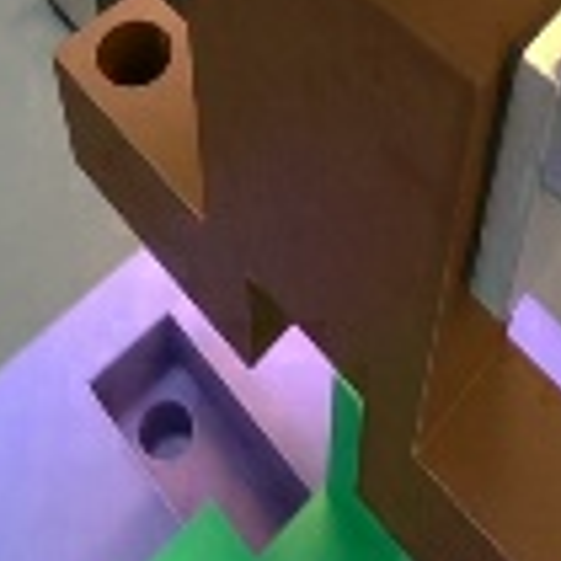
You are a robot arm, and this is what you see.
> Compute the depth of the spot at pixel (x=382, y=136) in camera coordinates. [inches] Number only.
5.1
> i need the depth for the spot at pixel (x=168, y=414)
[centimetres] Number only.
30.1
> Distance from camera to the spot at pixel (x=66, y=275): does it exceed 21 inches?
No.
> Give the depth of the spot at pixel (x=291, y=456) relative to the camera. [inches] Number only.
10.4
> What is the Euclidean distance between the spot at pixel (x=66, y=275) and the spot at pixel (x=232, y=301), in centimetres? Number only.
18.3
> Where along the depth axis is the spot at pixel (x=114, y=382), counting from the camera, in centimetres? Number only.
28.7
